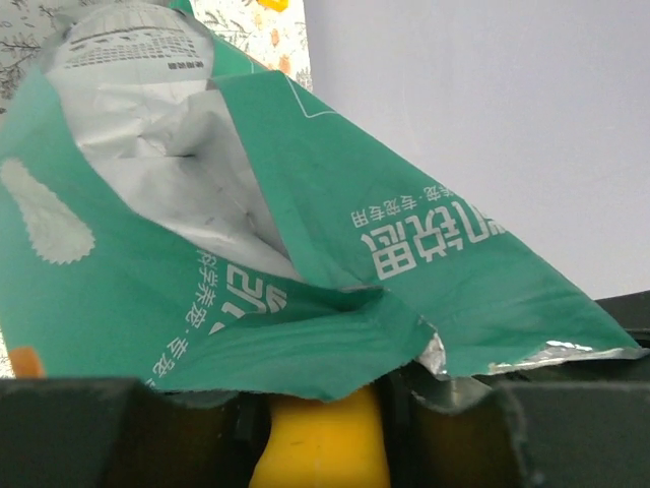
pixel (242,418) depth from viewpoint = 85 mm.
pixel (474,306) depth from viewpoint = 101 mm.
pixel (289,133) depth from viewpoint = 112 mm.
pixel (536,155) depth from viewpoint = 607 mm.
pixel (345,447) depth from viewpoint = 75 mm.
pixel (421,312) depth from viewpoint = 101 mm.
